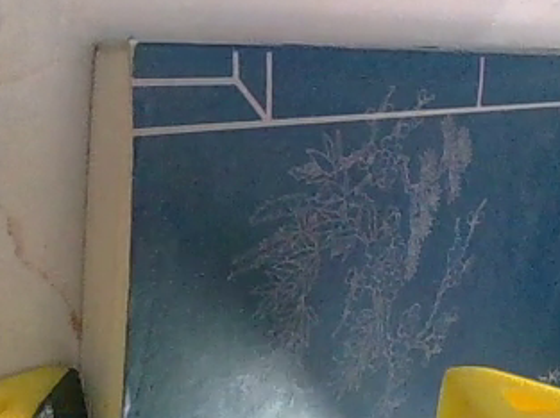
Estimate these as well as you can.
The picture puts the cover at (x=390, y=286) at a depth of 12.2 cm.
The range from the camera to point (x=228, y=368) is 10.2 cm.
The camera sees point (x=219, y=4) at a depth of 8.9 cm.
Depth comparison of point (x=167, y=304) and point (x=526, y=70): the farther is point (x=526, y=70).
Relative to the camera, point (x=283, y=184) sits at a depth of 9.9 cm.
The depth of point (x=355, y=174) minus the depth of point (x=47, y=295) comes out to 2.2 cm.
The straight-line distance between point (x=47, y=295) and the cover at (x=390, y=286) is 5.9 cm.
